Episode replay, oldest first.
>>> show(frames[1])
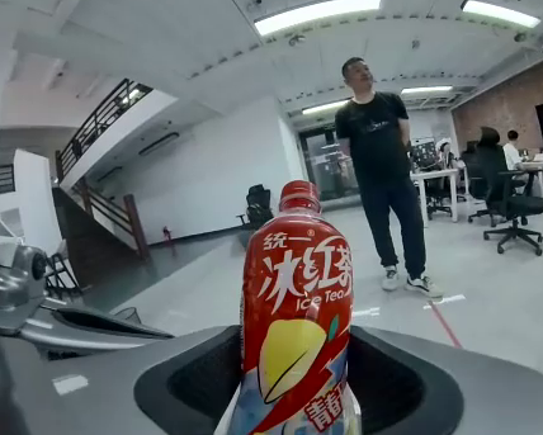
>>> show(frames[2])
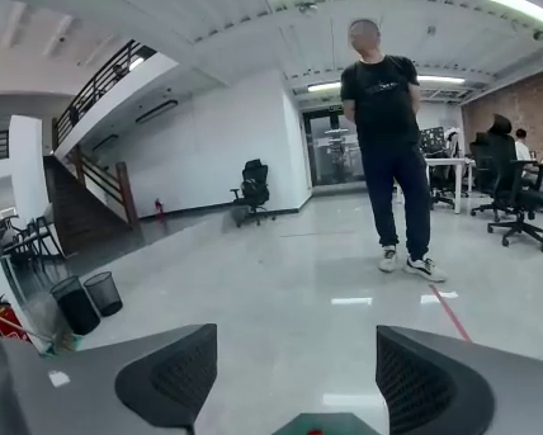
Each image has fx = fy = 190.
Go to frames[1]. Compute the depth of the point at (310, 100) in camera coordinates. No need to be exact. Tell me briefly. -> 377 cm, roughly.
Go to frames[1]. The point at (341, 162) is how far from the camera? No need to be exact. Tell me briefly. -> Roughly 487 cm from the viewpoint.
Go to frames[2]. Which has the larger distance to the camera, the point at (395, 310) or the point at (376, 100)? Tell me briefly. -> The more distant is the point at (376, 100).
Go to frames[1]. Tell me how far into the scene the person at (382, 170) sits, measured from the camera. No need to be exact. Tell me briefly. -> 106 cm.
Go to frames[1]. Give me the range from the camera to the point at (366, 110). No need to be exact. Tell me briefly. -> I'd say 104 cm.
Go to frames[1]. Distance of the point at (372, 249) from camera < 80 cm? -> No
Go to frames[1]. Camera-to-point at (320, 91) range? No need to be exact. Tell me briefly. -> Approximately 355 cm.
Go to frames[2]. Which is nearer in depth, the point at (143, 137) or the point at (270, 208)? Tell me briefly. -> Closer: the point at (270, 208)
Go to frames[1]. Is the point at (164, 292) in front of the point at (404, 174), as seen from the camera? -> No
